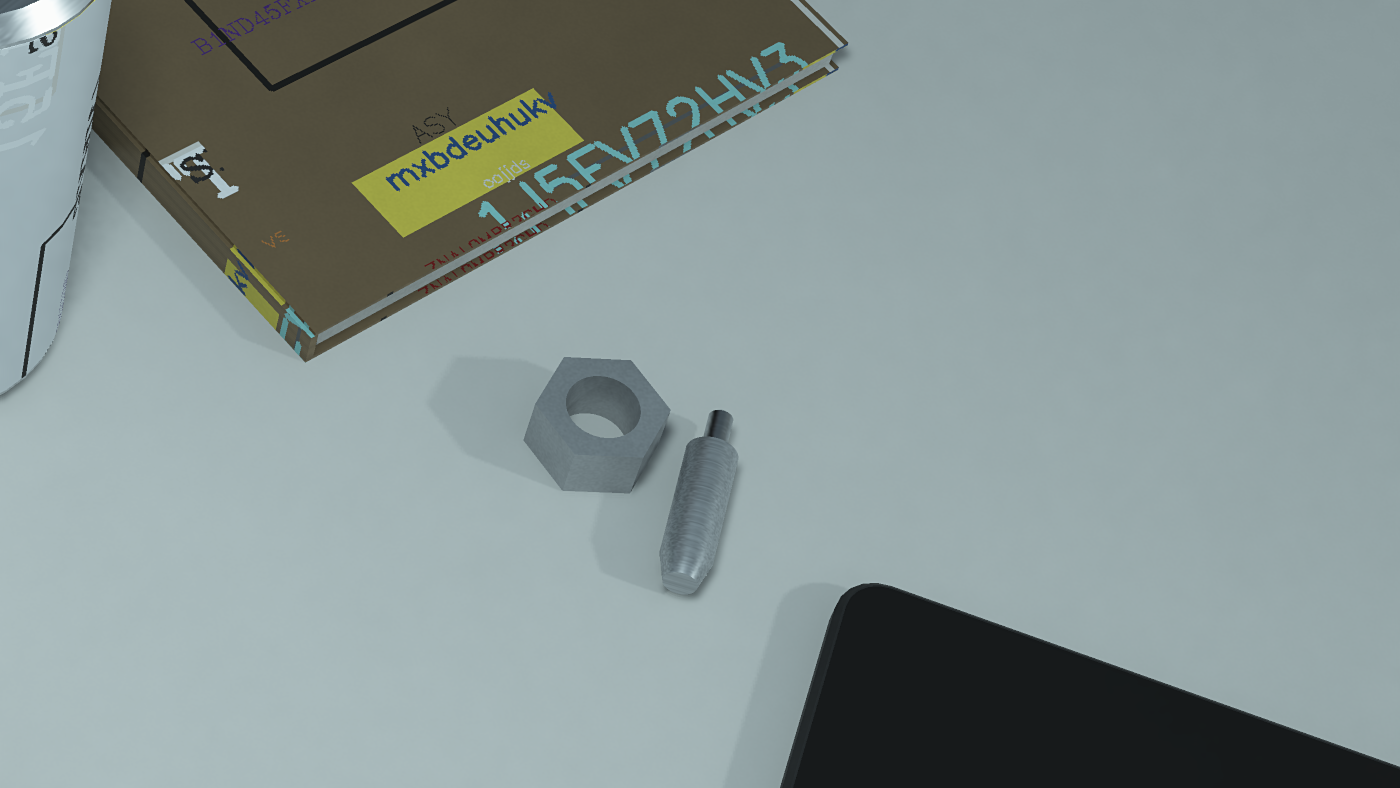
sensor-to-spot at pixel [1131, 732] distance (centimetres): 79.6
distance between the nut located at [608, 400] and the spot at pixel [295, 74] (centimetres): 10.6
the nut located at [608, 400] vs the spot at pixel [1290, 31] farther: spot at pixel [1290, 31]
